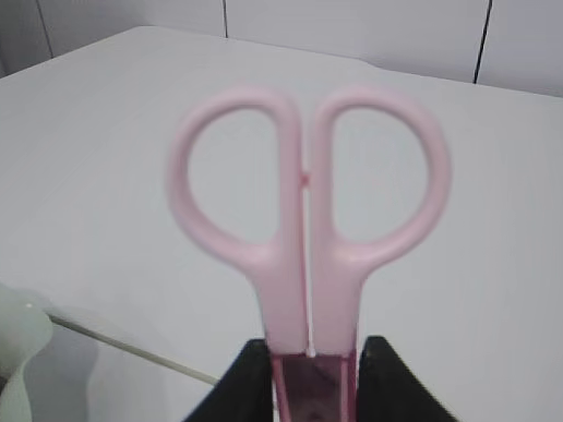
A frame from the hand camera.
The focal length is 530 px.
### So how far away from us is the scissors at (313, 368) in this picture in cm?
11.2 cm.

